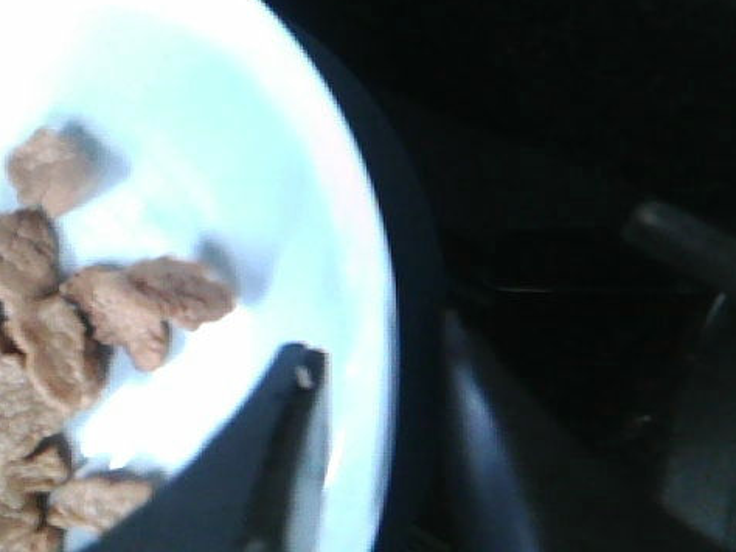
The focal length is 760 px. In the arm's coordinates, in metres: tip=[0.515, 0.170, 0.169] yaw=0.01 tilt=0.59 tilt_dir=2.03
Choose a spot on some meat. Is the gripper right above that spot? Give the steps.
Meat: pixel (52, 173)
Where the gripper would land: (415, 384)
Offset right in the image ≈ -0.081 m
Offset up in the image ≈ 0.044 m
Image right, in the arm's axes = (cos(yaw), sin(yaw)) = (cos(0.01), sin(0.01)) = (1.000, 0.010)
Image up, in the arm's axes = (-sin(yaw), cos(yaw)) = (-0.010, 1.000)
Move = offset right * image right + offset up * image up = -0.081 * (1.000, 0.010) + 0.044 * (-0.010, 1.000) = (-0.081, 0.043) m
Target = tip + move = (0.515, 0.170) + (-0.081, 0.043) = (0.434, 0.213) m
Length of the move = sqrt((-0.081)^2 + 0.043^2) = 0.092 m
Lined up (within 0.02 m)? 0.092 >= 0.02, so no
